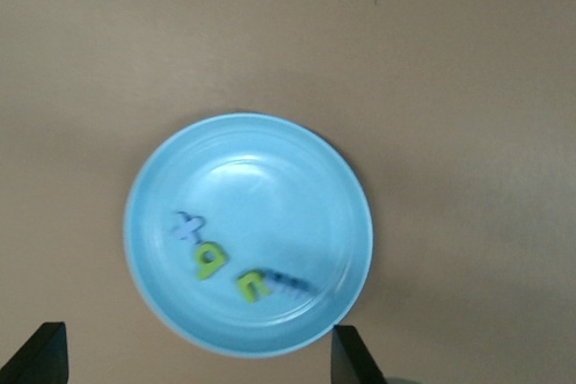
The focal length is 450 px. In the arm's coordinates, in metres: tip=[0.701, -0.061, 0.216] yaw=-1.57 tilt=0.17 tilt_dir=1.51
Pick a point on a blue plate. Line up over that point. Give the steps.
Blue plate: at (248, 232)
Spot straight below the gripper: (258, 233)
Offset right in the image ~ -0.009 m
Offset up in the image ~ 0.000 m
Image right, in the arm's axes = (cos(yaw), sin(yaw)) = (cos(-1.57), sin(-1.57)) = (0.001, -1.000)
Image up, in the arm's axes = (-sin(yaw), cos(yaw)) = (1.000, 0.001)
Move = offset right * image right + offset up * image up = -0.009 * (0.001, -1.000) + 0.000 * (1.000, 0.001) = (0.000, 0.009) m
Target = tip + move = (0.701, -0.061) + (0.000, 0.009) = (0.701, -0.052) m
Length of the move = sqrt(0.000**2 + 0.009**2) = 0.009 m
Lined up to begin with (within 0.02 m)? 0.009 < 0.02, so yes
